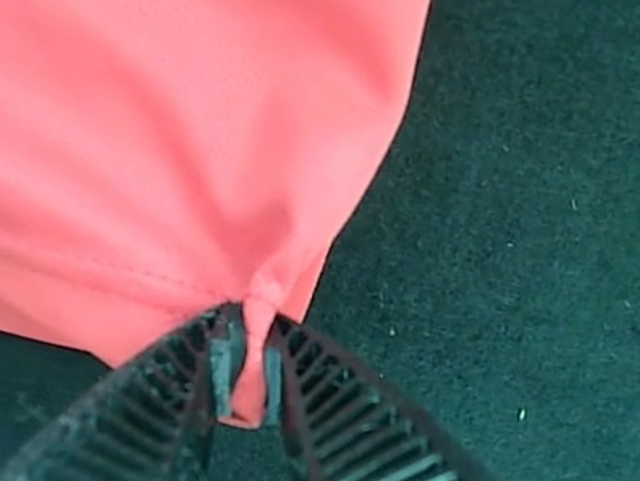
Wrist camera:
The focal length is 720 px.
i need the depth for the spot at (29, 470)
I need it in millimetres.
Looks like 89 millimetres.
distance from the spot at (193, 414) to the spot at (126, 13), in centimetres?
My estimate is 8.7 centimetres.
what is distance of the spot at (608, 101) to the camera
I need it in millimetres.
Estimated at 168 millimetres.
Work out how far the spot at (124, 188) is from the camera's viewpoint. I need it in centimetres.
Looks like 15.0 centimetres.
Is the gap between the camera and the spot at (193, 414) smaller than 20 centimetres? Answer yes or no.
Yes
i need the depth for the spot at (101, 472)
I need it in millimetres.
Close to 90 millimetres.
